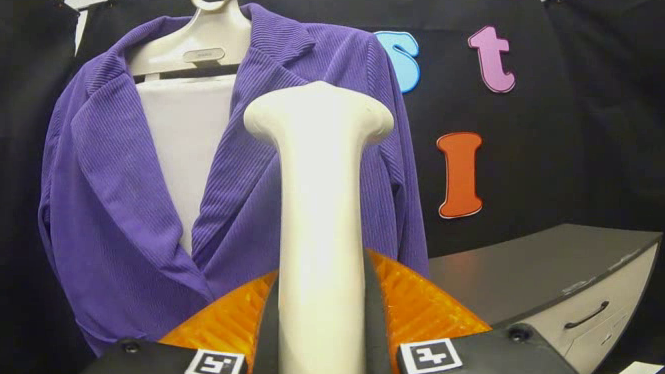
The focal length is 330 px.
The camera sees the surface at (143, 215) at a depth of 26.8 cm.
The distance between the camera and the purple ribbed jacket at pixel (117, 211) comes out to 25.9 cm.
The distance from the camera to the white panel at pixel (187, 146) is 30.0 cm.
The grey cabinet at pixel (567, 281) appears at a camera distance of 39.8 cm.
The range from the camera to the cream garment steamer at pixel (319, 231) is 12.4 cm.
The distance from the camera to the surface at (371, 201) is 30.8 cm.
For the surface at (248, 137) versus the surface at (484, 30), the deeper object is the surface at (484, 30).
